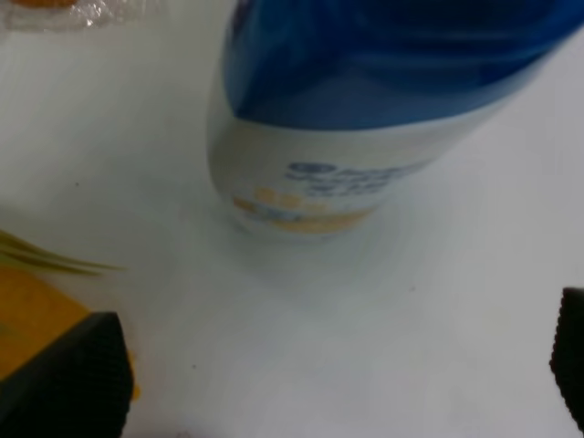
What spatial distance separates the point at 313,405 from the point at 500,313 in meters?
0.089

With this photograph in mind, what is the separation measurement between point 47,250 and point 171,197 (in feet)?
0.169

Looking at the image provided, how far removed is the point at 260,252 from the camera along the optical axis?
0.753ft

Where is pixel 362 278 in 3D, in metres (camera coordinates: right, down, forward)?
(0.031, 0.024, 0.232)

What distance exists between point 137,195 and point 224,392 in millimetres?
88

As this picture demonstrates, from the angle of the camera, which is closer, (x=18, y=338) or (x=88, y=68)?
(x=18, y=338)

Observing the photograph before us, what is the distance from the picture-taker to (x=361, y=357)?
0.736 ft

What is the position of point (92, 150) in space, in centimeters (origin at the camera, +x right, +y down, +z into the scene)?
(-8.3, -3.0, 23.2)

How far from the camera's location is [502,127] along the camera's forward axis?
257 mm

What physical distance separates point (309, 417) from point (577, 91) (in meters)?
0.196

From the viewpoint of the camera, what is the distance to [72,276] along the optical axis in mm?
216

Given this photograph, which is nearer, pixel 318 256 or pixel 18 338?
pixel 18 338

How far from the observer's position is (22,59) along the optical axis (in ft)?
0.780

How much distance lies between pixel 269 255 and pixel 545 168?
0.134 meters

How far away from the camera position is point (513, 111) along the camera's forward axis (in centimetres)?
25.9

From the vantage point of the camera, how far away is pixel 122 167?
0.760ft

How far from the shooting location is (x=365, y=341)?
0.226 metres

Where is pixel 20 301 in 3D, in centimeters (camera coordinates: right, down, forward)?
(-9.0, 2.7, 18.6)

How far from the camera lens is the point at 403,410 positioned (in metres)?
0.221

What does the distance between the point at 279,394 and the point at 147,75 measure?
147 mm
